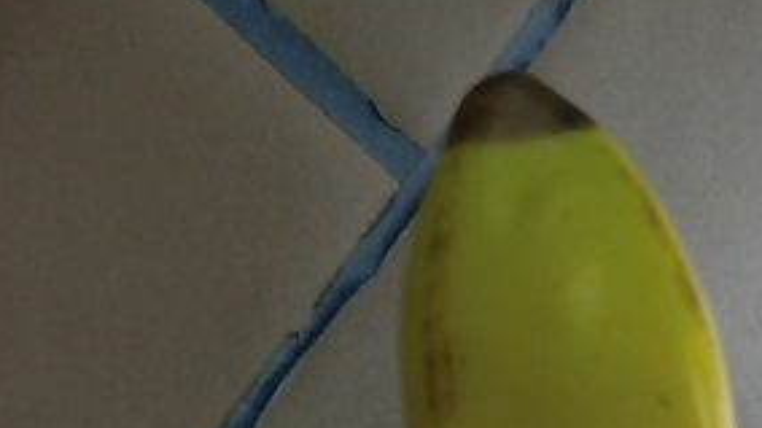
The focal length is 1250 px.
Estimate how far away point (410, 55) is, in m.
0.301
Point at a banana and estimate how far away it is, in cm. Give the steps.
Position in the image: (569, 405)
Edges: (406, 391), (723, 367)
Apparent span = sqrt((723 - 406)^2 + (391 - 367)^2) = 318 px
True span: about 3.4 cm
Distance = focal length * true span / apparent span = 1250 * 3.4 / 318 = 13.4 cm
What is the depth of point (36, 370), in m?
0.263
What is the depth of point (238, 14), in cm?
27.2
